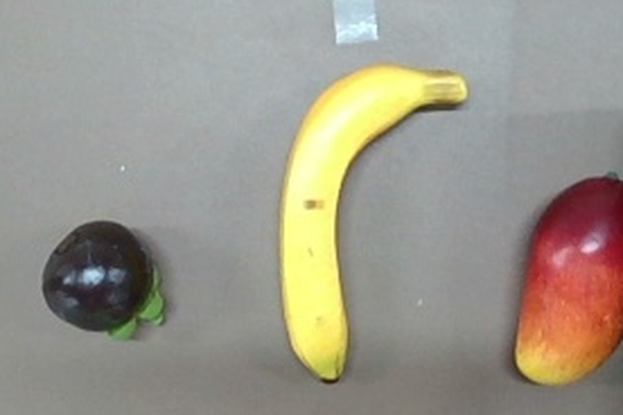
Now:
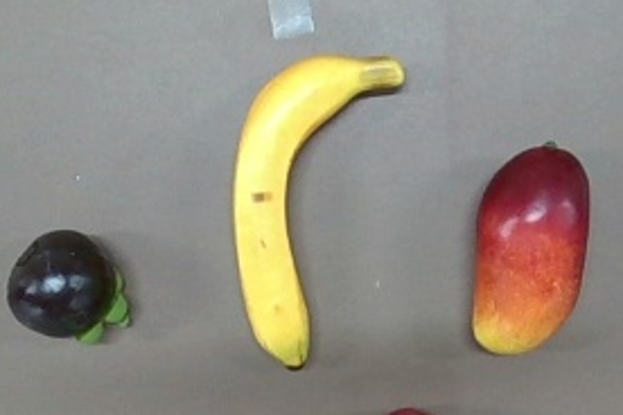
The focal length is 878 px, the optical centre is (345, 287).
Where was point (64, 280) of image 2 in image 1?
[103, 273]
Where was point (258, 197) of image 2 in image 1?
[309, 204]
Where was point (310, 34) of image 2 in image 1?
[373, 43]
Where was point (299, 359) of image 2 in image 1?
[334, 373]
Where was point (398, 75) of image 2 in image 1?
[462, 91]
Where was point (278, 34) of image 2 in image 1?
[341, 40]
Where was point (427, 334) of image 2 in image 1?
[468, 357]
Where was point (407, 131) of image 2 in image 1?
[464, 149]
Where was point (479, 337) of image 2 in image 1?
[522, 364]
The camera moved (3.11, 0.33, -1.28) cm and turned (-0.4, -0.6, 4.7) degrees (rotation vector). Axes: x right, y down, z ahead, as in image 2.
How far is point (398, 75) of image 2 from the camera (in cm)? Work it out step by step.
Match in image 1: (462, 91)
Lens distortion: small
Corrected for the turn = (462, 91) rotated by (0.4, 0.6, -4.7) degrees = (455, 75)
Parallax in x = 455 - 398 = 57 px
Pixels from centre = 455 - 345 = 110 px
Depth = (focal length * move right - pixels from centre * move ahead) / parallax = (878 * 3.11 - 110 * (-1.28)) / 57 = (2730.58 - (-140.8)) / 57 = 2871.38 / 57 = 50.4 cm
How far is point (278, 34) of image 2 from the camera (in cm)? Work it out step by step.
Match in image 1: (341, 40)
Lens distortion: small
Corrected for the turn = (341, 40) rotated by (0.4, 0.6, -4.7) degrees = (330, 34)
Parallax in x = 330 - 278 = 52 px
Pixels from centre = 330 - 345 = -15 px
Depth = (focal length * move right - pixels from centre * move ahead) / parallax = (878 * 3.11 - (-15) * (-1.28)) / 52 = (2730.58 - 19.2) / 52 = 2711.38 / 52 = 52.1 cm
